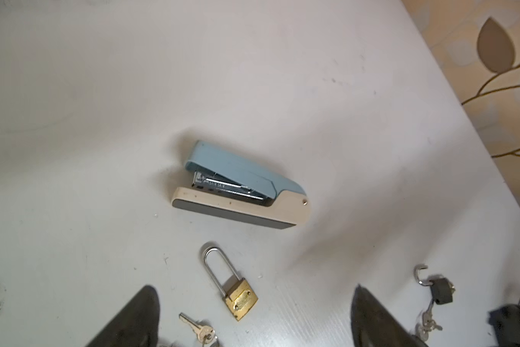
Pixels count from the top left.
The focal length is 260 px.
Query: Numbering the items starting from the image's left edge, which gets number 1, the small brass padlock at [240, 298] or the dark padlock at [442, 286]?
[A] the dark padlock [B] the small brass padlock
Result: B
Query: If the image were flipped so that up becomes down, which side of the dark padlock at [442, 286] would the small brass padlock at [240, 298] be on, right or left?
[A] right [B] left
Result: B
